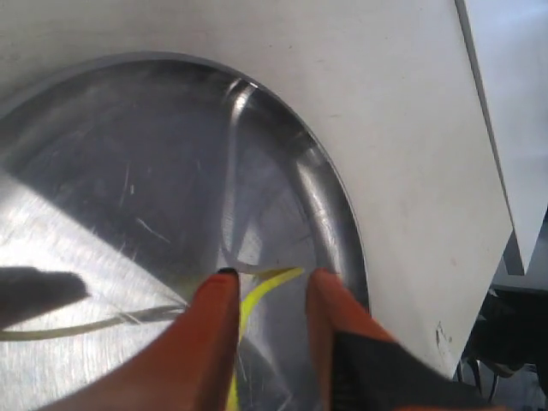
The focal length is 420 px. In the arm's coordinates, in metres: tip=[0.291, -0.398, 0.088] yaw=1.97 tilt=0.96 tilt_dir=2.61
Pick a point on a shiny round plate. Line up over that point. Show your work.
Shiny round plate: at (337, 215)
Where the gripper would land: (118, 283)
Gap right in the image ≈ 0.150 m
Gap up in the image ≈ 0.039 m
Image right, in the arm's axes = (cos(yaw), sin(yaw)) = (cos(1.97), sin(1.97)) = (-0.389, 0.921)
Image up, in the arm's axes = (-sin(yaw), cos(yaw)) = (-0.921, -0.389)
Move = gap right × image right + gap up × image up = 0.150 × (-0.389, 0.921) + 0.039 × (-0.921, -0.389) = (-0.094, 0.123) m
Target = tip + move = (0.291, -0.398) + (-0.094, 0.123) = (0.197, -0.275) m
Length of the move = √((-0.094)² + 0.123²) = 0.155 m
Lined up before moving (within 0.02 m)? 0.155 ≥ 0.02, so no
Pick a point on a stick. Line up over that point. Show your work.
Stick: at (256, 295)
Where the gripper would land: (118, 283)
Gap right in the image ≈ 0.081 m
Gap up in the image ≈ -0.010 m
Image right, in the arm's axes = (cos(yaw), sin(yaw)) = (cos(1.97), sin(1.97)) = (-0.389, 0.921)
Image up, in the arm's axes = (-sin(yaw), cos(yaw)) = (-0.921, -0.389)
Move = gap right × image right + gap up × image up = 0.081 × (-0.389, 0.921) + (-0.010) × (-0.921, -0.389) = (-0.022, 0.078) m
Target = tip + move = (0.291, -0.398) + (-0.022, 0.078) = (0.269, -0.320) m
Length of the move = √((-0.022)² + 0.078²) = 0.081 m
Lined up before moving (within 0.02 m)? 0.081 ≥ 0.02, so no
